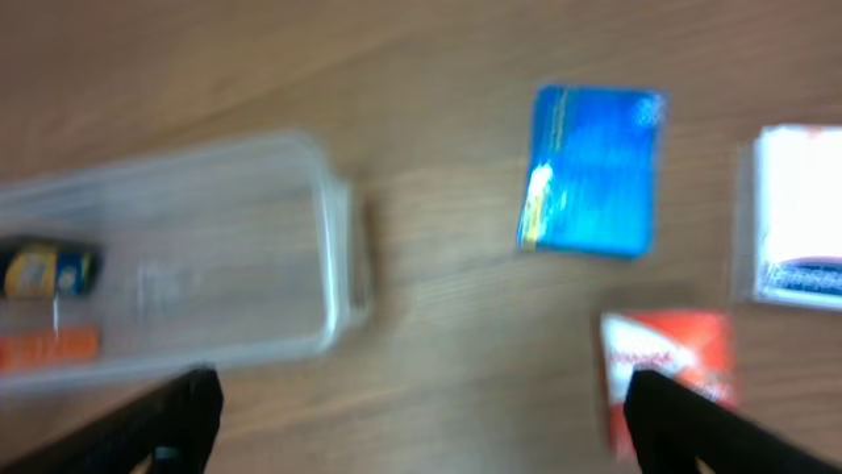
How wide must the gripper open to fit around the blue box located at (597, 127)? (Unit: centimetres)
8 cm

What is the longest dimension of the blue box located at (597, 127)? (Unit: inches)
4 in

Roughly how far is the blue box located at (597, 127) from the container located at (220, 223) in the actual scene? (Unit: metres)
0.31 m

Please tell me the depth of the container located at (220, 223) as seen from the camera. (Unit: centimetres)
37 cm

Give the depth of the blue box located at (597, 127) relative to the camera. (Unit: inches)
11 in

